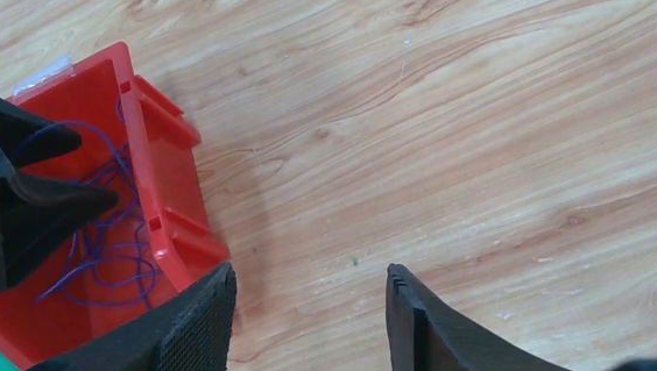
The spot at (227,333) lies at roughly 5 in from the camera.
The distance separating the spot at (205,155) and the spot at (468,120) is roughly 7 in.
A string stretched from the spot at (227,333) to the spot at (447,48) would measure 10 in.
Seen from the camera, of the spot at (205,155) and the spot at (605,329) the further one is the spot at (205,155).
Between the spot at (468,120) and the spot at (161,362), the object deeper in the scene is the spot at (468,120).
